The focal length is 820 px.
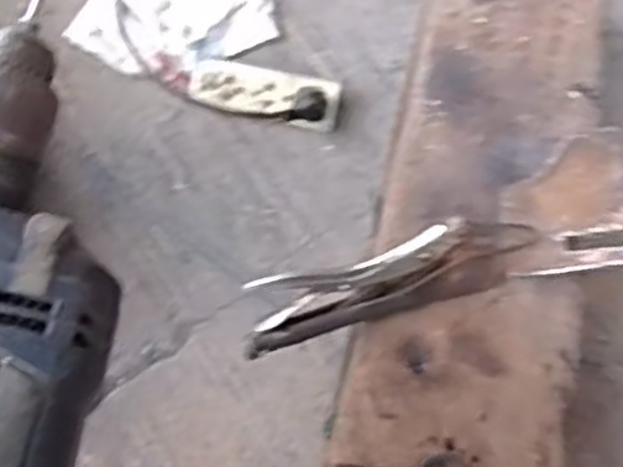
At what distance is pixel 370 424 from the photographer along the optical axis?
56.2cm

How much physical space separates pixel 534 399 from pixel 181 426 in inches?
12.10

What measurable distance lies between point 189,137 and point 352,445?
0.38 m

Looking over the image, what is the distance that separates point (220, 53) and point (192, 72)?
0.04 metres

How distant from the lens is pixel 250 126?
812 mm

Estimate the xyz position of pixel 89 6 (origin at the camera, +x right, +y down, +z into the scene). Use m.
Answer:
(-0.231, -0.236, 0.862)

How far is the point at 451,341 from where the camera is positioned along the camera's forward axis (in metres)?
0.58

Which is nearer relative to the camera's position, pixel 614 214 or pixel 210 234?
pixel 614 214

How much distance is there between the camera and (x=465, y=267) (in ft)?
1.88

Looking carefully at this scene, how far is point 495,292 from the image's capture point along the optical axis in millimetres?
603

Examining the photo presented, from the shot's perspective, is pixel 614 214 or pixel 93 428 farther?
pixel 93 428

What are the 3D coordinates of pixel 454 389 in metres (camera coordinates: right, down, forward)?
(0.098, 0.107, 0.566)

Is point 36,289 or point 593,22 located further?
point 593,22

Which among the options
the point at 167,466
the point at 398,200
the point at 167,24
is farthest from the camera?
the point at 167,24

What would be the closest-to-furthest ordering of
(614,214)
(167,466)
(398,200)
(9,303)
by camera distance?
(9,303), (614,214), (398,200), (167,466)

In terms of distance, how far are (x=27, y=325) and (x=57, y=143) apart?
22.29 inches

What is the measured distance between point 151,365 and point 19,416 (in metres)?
0.49

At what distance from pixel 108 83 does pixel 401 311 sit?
1.395ft

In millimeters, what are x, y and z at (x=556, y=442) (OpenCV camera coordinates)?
(168, 143, 561)

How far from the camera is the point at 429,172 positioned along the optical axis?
636 millimetres

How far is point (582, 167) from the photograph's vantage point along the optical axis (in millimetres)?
613

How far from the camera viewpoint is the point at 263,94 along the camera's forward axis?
80.2 centimetres

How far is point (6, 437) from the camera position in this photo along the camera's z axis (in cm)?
24.9
